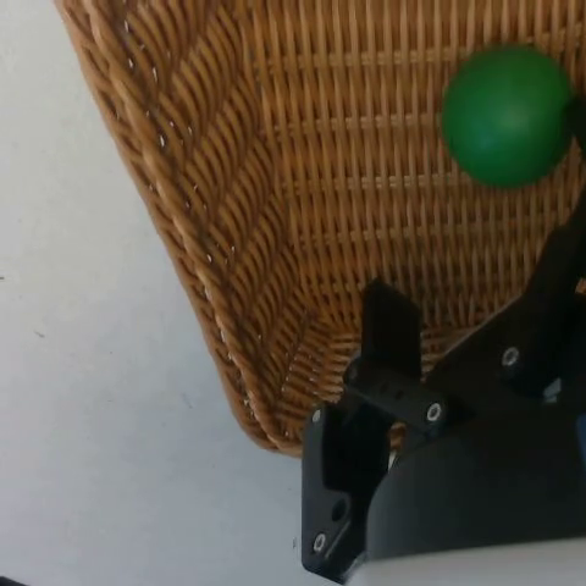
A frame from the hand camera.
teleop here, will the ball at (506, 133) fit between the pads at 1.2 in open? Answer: no
